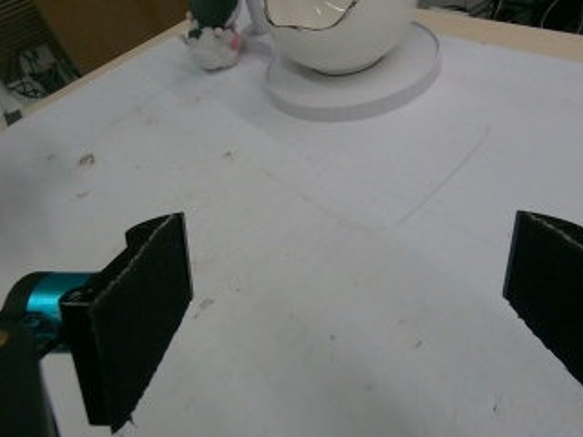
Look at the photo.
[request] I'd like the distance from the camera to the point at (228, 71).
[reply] Roughly 44.8 cm.
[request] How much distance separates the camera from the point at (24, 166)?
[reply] Roughly 42.0 cm.
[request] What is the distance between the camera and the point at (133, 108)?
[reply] Roughly 44.7 cm.
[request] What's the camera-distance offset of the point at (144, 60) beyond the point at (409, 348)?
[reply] Roughly 33.2 cm.
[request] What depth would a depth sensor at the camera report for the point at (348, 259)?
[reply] Roughly 24.3 cm.
